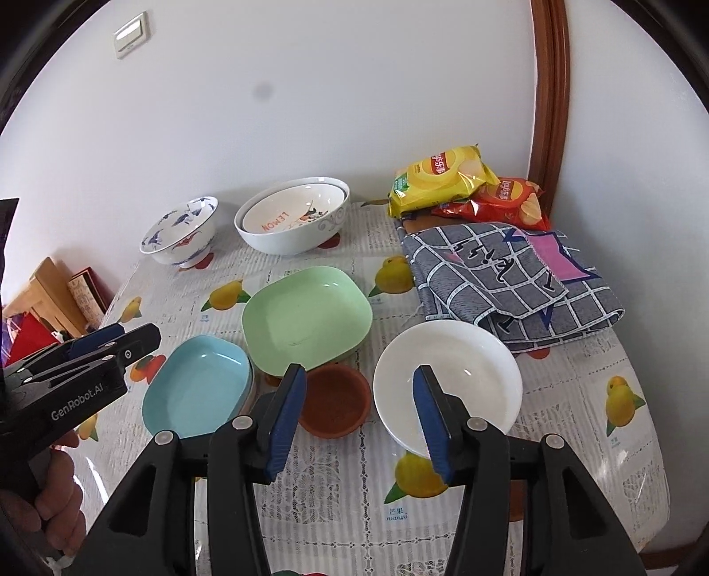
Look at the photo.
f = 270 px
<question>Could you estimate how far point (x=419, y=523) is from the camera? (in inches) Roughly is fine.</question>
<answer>7</answer>
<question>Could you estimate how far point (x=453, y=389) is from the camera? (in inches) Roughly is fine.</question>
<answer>9</answer>
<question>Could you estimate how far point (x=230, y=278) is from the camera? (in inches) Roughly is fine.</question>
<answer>16</answer>
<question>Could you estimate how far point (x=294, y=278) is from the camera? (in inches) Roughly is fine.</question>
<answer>14</answer>
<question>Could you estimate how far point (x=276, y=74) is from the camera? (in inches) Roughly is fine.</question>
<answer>14</answer>
